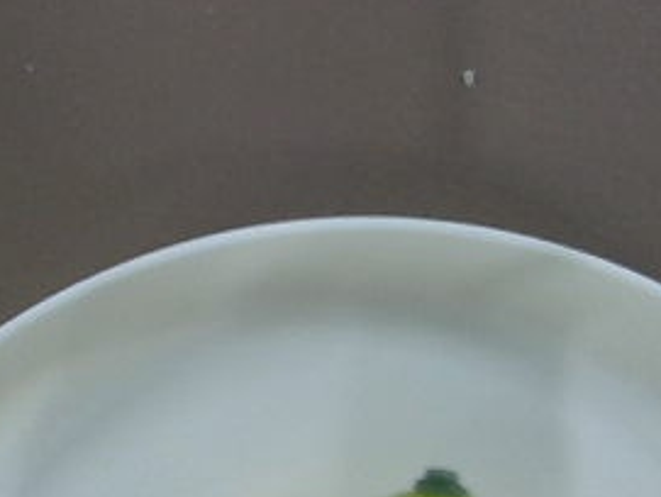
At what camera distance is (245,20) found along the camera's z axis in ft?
0.660

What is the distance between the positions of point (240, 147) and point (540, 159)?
5.3cm

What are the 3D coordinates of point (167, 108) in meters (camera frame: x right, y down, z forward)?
(-0.029, -0.025, 0.198)

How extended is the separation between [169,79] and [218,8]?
16mm

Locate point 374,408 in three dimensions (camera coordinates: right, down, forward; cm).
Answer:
(0.7, 2.6, 18.8)

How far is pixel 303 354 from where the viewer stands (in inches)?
7.32

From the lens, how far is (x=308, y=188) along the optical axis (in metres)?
0.197

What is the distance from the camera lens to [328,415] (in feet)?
0.614

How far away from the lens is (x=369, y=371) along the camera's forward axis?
18.7cm

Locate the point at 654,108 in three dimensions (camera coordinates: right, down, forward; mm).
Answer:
(57, -25, 202)

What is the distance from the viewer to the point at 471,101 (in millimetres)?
202

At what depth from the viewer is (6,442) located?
17.7 centimetres

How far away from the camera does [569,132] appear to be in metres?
0.202

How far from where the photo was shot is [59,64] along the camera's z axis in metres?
0.197
